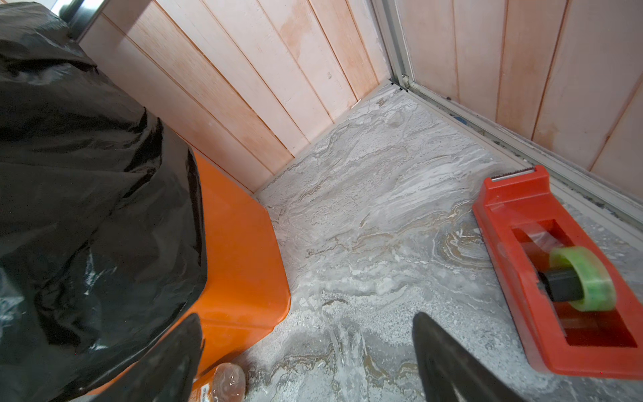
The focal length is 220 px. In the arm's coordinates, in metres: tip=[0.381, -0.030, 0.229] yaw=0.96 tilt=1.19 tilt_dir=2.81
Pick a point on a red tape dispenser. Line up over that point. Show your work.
Red tape dispenser: pixel (568, 348)
Spot straight below the gripper: (417, 352)
Offset right in the image ≈ 0.106 m
Offset up in the image ≈ -0.005 m
Image right, in the arm's axes = (cos(yaw), sin(yaw)) = (cos(0.96), sin(0.96)) = (0.574, 0.819)
Image up, in the arm's axes = (-sin(yaw), cos(yaw)) = (-0.819, 0.574)
Move = offset right × image right + offset up × image up = 0.106 × (0.574, 0.819) + (-0.005) × (-0.819, 0.574) = (0.065, 0.084) m
Target = tip + move = (0.381, -0.030) + (0.065, 0.084) = (0.446, 0.054) m
Length of the move = √(0.065² + 0.084²) = 0.106 m
Lined up already (within 0.02 m)? 0.106 ≥ 0.02, so no
